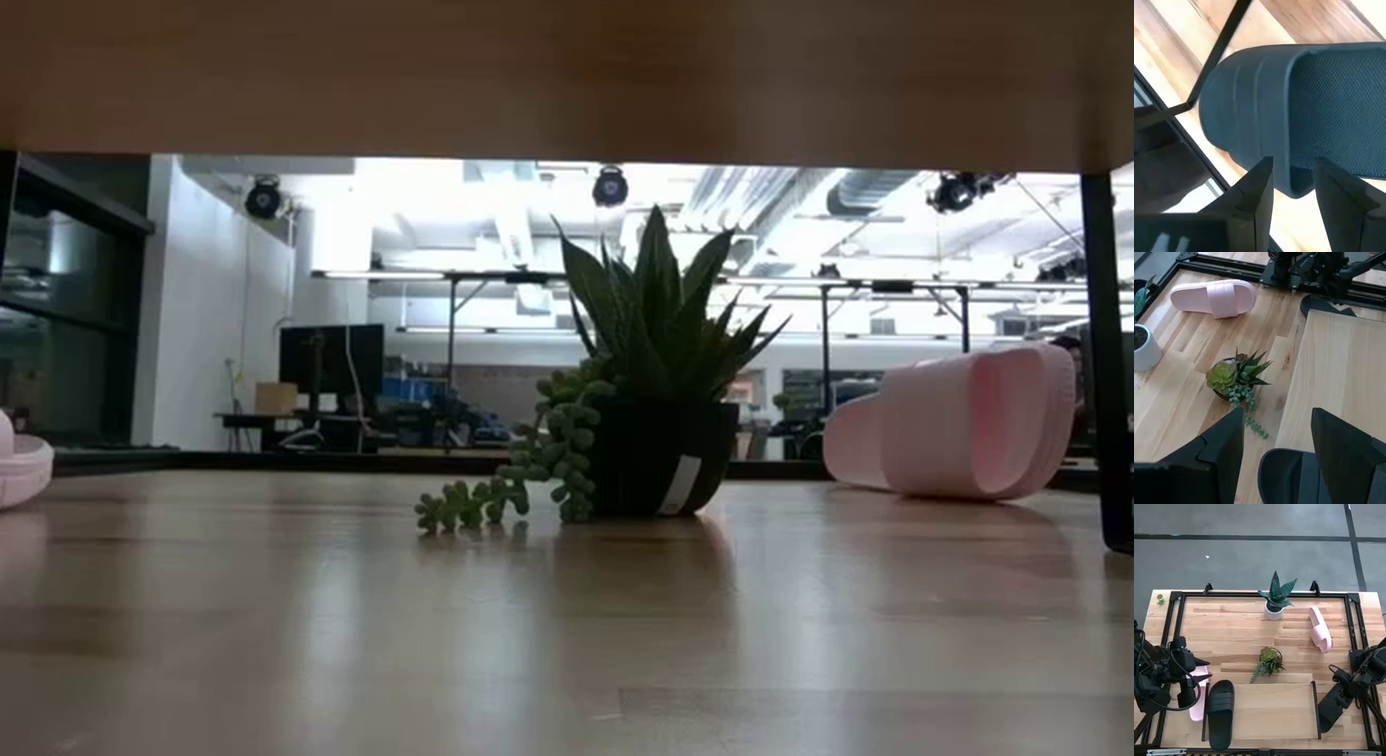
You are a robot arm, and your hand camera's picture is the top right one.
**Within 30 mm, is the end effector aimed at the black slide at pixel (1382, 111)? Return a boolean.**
false

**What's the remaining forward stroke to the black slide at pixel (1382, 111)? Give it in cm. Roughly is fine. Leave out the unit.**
4

